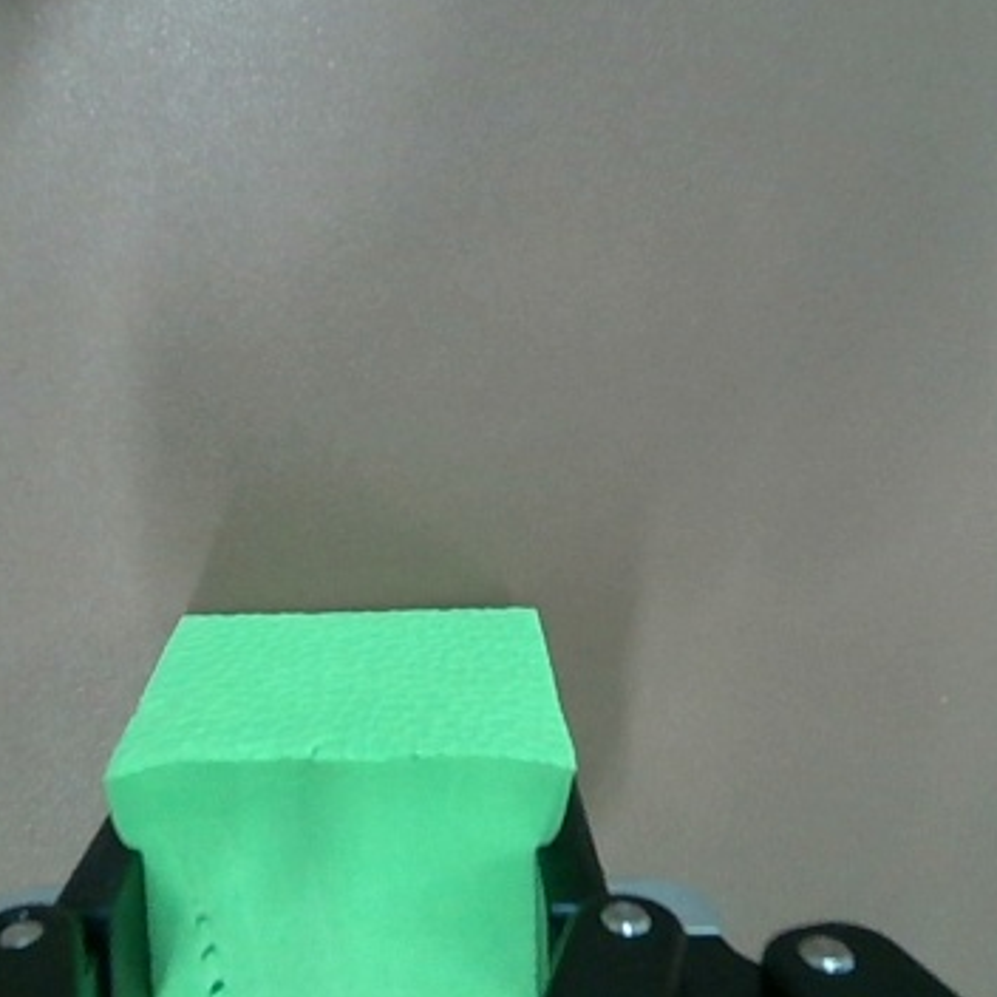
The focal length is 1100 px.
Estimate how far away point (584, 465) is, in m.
0.190
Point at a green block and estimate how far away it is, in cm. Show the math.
Pixel: (338, 785)
Opposite edges: (143, 853), (533, 853)
Apparent span = 533 - 143 = 390 px
True span ≈ 4.6 cm
Depth = focal length × true span / apparent span = 1100 × 4.6 / 390 = 13.0 cm
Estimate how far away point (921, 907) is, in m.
0.201
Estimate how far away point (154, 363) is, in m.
0.185
